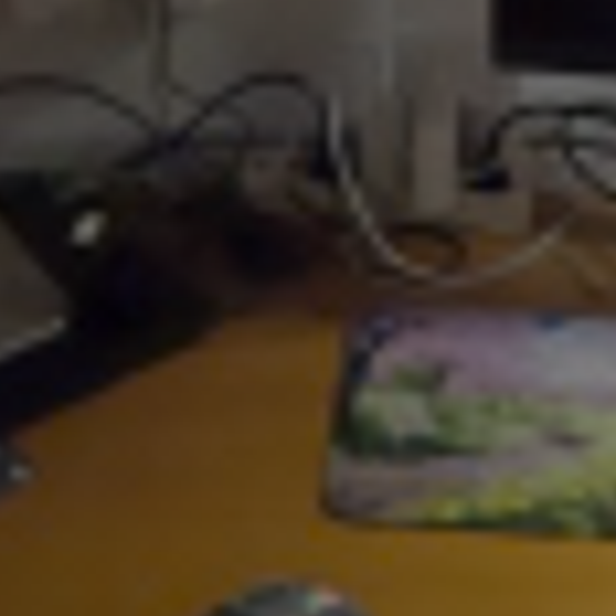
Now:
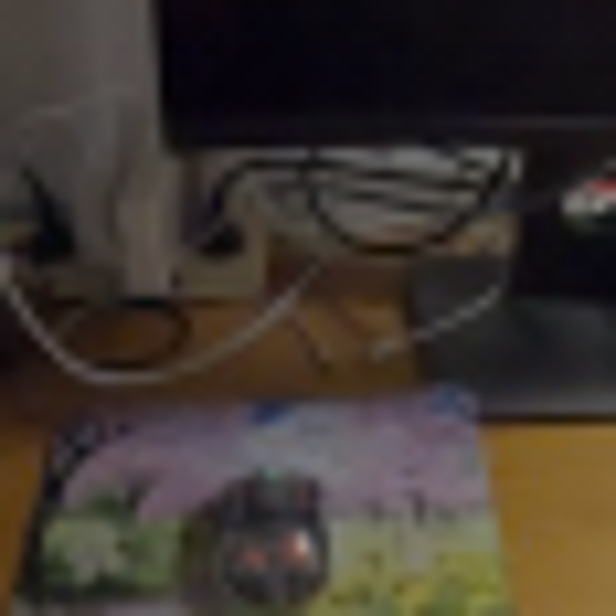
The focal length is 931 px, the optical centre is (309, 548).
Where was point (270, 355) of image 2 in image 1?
[543, 278]
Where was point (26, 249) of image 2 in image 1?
[305, 169]
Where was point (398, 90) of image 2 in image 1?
out of view
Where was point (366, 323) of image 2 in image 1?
out of view
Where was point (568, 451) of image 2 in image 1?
out of view
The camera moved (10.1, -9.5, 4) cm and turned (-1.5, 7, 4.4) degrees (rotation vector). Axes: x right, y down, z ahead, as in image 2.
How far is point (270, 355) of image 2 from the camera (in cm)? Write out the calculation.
Match in image 1: (543, 278)
Lens distortion: too large to triangulate
Depth ~ 62.9 cm
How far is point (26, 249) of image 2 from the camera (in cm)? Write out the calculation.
Match in image 1: (305, 169)
Lens distortion: too large to triangulate
Depth ~ 66.5 cm
